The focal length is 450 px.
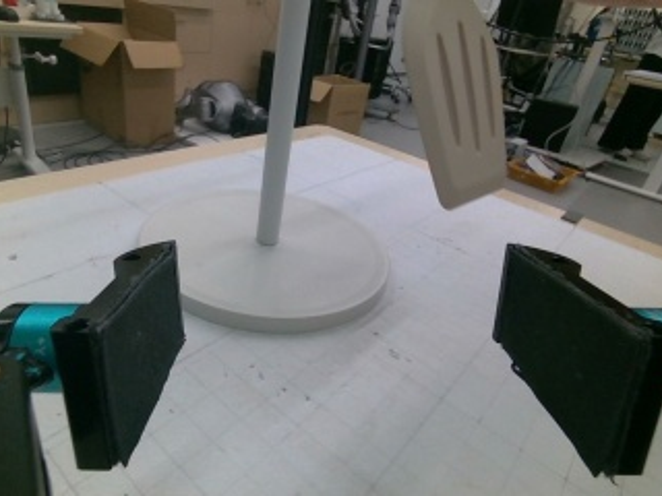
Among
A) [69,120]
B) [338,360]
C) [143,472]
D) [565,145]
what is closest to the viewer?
[143,472]

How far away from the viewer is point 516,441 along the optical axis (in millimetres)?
258

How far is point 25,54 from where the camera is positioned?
1.616 metres

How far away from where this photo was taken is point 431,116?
7.11 inches

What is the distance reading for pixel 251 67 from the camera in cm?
319.0

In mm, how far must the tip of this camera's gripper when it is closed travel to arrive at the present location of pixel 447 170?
95

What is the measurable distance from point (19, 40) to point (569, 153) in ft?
11.508

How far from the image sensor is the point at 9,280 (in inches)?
11.42

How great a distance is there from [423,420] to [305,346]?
3.29 inches

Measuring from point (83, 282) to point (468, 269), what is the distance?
0.322m

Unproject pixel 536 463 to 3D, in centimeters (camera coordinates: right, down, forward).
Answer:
(10.9, 11.6, 24.8)

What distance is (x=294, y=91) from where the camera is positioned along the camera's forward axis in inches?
12.26

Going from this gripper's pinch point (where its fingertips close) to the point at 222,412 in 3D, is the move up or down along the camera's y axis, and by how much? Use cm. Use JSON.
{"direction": "down", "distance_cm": 8.0}

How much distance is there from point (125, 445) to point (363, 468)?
17.8 cm

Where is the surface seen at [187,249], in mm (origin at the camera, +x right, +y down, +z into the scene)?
(-112, 1, 342)

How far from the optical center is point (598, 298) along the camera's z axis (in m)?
0.078

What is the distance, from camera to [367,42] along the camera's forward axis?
3525mm

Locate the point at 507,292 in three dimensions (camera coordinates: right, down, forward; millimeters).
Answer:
(40, 10, 106)

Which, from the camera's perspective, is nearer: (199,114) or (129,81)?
(129,81)

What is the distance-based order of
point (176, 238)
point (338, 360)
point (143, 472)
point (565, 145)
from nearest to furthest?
point (143, 472), point (338, 360), point (176, 238), point (565, 145)

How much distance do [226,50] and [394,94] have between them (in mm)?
1878

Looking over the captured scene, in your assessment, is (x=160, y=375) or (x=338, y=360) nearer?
(x=160, y=375)

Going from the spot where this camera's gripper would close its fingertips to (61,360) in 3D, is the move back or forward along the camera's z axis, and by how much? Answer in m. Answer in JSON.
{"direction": "back", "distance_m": 0.050}

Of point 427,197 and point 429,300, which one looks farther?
point 427,197

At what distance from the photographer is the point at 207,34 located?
2807mm

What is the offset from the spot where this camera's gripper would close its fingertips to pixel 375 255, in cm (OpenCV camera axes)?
(3.7, -0.1, 27.6)

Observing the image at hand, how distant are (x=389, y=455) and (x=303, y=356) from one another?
3.10 inches
